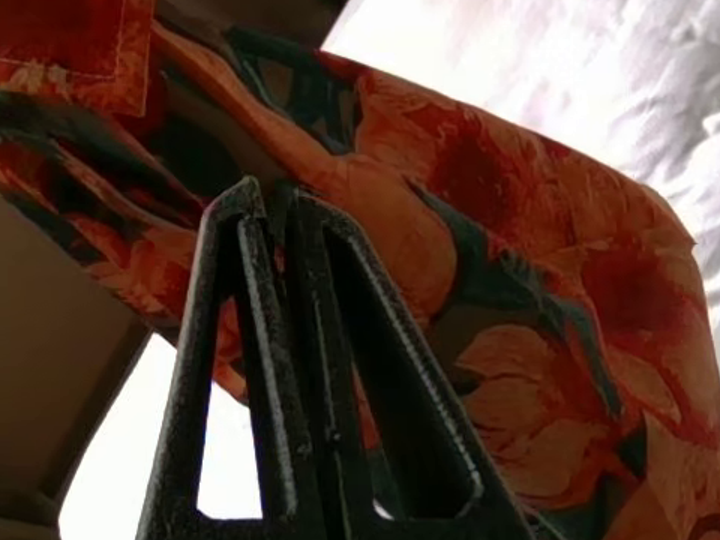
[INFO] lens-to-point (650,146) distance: 33.0 in.
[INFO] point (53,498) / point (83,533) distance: 38.1 in.
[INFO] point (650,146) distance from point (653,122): 0.9 in.
